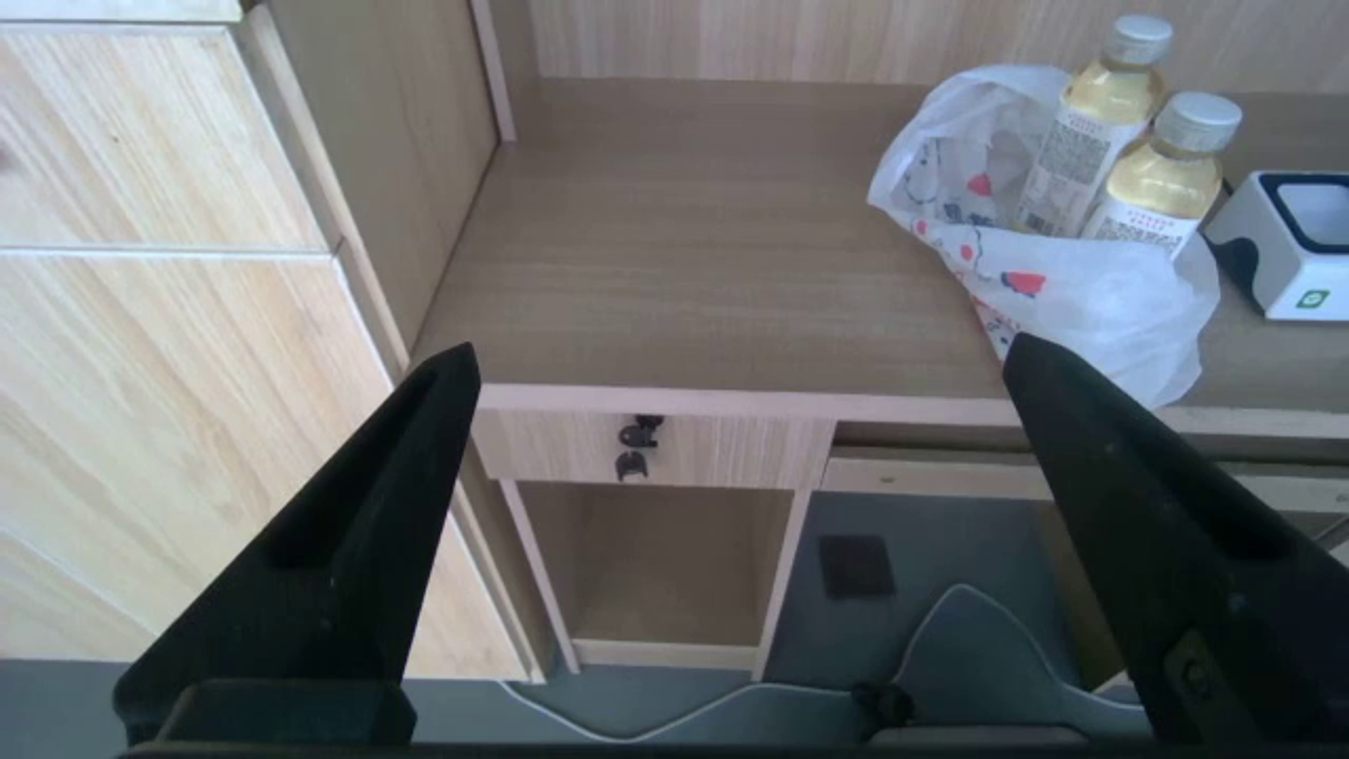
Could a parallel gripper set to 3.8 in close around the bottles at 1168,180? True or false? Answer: true
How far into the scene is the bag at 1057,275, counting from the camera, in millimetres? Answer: 428 mm
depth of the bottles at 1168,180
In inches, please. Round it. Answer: 16 in
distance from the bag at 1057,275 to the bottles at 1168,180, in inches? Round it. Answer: 3 in
